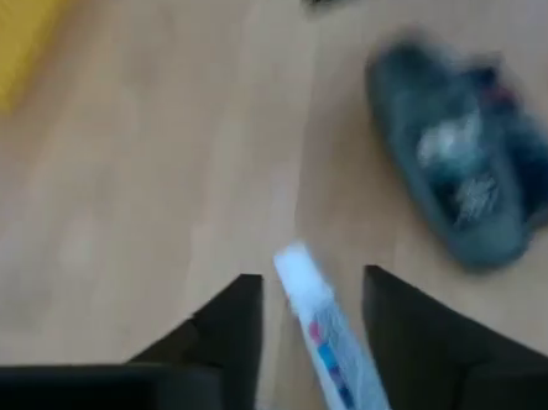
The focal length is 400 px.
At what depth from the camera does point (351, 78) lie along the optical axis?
0.764 ft

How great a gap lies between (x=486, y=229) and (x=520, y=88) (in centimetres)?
10.9

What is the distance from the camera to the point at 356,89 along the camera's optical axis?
0.751 ft

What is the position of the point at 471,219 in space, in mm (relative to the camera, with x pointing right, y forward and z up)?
(83, 167, -6)

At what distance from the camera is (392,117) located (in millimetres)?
181

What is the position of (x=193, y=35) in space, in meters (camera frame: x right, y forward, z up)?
(-0.051, 0.254, 0.108)

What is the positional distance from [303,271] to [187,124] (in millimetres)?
108

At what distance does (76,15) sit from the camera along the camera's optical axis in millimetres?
267

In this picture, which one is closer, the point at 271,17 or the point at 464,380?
the point at 464,380

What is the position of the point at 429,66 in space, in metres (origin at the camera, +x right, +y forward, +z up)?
(0.070, 0.180, 0.063)

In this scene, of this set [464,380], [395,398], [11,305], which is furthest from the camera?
[11,305]

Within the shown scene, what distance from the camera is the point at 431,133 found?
0.172 metres

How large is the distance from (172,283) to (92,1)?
212mm

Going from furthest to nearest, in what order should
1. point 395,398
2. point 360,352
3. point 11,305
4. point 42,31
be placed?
point 42,31 > point 11,305 > point 360,352 > point 395,398

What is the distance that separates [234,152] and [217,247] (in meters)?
0.054

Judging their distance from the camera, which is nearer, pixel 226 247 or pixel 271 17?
pixel 226 247

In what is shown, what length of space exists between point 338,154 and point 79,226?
0.135 meters

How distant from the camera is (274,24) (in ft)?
0.839

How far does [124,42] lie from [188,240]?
0.477 ft

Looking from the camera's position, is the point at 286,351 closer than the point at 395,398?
No

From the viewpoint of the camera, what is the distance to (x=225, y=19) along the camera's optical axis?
0.260 metres

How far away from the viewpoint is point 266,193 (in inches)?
7.91

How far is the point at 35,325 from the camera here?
175mm
